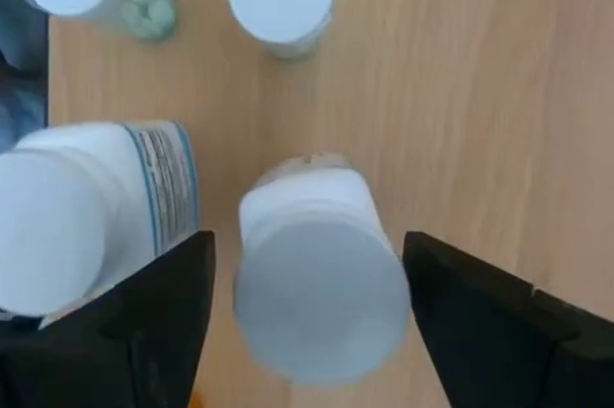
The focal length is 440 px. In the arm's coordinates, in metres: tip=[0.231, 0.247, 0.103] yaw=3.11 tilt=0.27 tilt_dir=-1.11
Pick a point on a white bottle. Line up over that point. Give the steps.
White bottle: pixel (321, 290)
Going straight down, the gripper lands at: (317, 247)
Offset right in the picture ≈ 0.001 m
Offset up in the picture ≈ -0.005 m
Picture right, in the arm's axes = (cos(yaw), sin(yaw)) = (cos(3.11), sin(3.11)) = (-1.000, 0.032)
Picture up, in the arm's axes = (-sin(yaw), cos(yaw)) = (-0.032, -1.000)
Move = offset right * picture right + offset up * picture up = 0.001 * (-1.000, 0.032) + (-0.005) * (-0.032, -1.000) = (-0.001, 0.005) m
New position = tip + move = (0.231, 0.247) + (-0.001, 0.005) = (0.230, 0.252) m
Distance to move = sqrt((-0.001)^2 + 0.005^2) = 0.005 m
Lined up before moving (within 0.02 m)? 0.005 < 0.02, so yes
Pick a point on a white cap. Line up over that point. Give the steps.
White cap: pixel (28, 212)
Going straight down, the gripper lands at: (317, 247)
Offset right in the picture ≈ -0.064 m
Offset up in the picture ≈ 0.011 m
Picture right, in the arm's axes = (cos(yaw), sin(yaw)) = (cos(3.11), sin(3.11)) = (-1.000, 0.032)
Picture up, in the arm's axes = (-sin(yaw), cos(yaw)) = (-0.032, -1.000)
Move = offset right * picture right + offset up * picture up = -0.064 * (-1.000, 0.032) + 0.011 * (-0.032, -1.000) = (0.064, -0.013) m
New position = tip + move = (0.231, 0.247) + (0.064, -0.013) = (0.295, 0.234) m
Distance to move = sqrt(0.064^2 + (-0.013)^2) = 0.065 m
Lined up before moving (within 0.02 m)? 0.065 >= 0.02, so no
